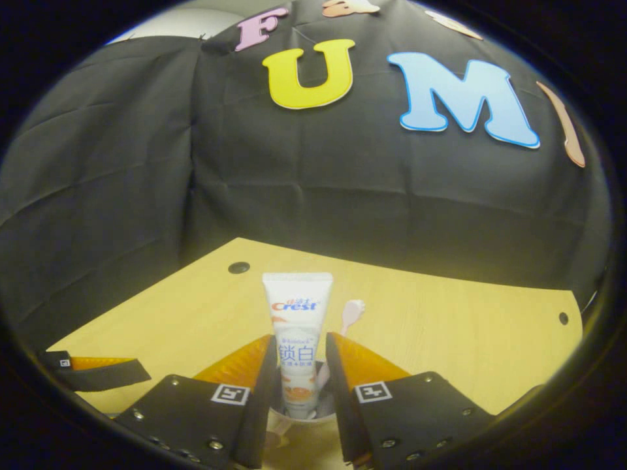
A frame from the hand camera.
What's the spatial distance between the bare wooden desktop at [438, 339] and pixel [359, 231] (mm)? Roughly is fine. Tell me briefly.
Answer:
Estimated: 367 mm.
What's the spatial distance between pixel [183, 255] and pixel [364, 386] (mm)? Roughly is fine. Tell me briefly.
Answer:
Estimated: 933 mm.
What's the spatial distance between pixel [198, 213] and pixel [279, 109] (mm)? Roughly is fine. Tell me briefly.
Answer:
Estimated: 579 mm.
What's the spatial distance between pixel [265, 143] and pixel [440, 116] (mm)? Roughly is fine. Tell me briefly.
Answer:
Estimated: 500 mm.
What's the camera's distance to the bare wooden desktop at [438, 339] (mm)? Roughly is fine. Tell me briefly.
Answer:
235 mm, roughly.
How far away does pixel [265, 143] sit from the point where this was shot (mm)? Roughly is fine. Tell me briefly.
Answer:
Somewhere near 580 mm.
